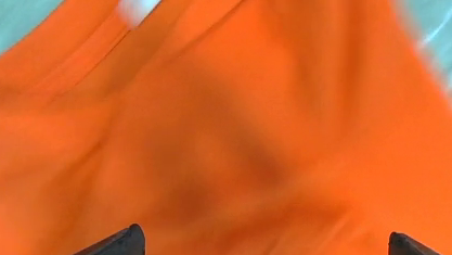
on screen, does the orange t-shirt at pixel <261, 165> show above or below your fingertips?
above

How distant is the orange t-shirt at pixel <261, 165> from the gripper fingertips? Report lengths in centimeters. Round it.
12 cm

